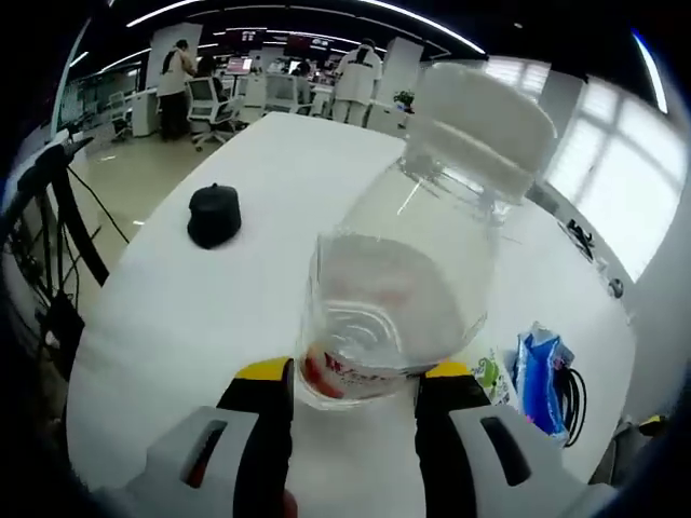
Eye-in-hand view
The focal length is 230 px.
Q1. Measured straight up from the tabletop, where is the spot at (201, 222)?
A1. The spot at (201, 222) is 23 millimeters above the tabletop.

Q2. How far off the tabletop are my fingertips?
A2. To bring its tips level with the tabletop, the hand must descend 48 millimeters.

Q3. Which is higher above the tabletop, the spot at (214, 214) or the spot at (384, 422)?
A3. Of the spot at (214, 214) and the spot at (384, 422), the spot at (214, 214) is higher.

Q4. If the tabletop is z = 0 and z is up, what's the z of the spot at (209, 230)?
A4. Measured up from the tabletop, the spot at (209, 230) is at 16 millimeters.

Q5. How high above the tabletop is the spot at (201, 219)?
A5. Measured up from the tabletop, the spot at (201, 219) is at 25 millimeters.

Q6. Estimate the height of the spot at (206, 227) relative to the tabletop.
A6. Measured up from the tabletop, the spot at (206, 227) is at 18 millimeters.

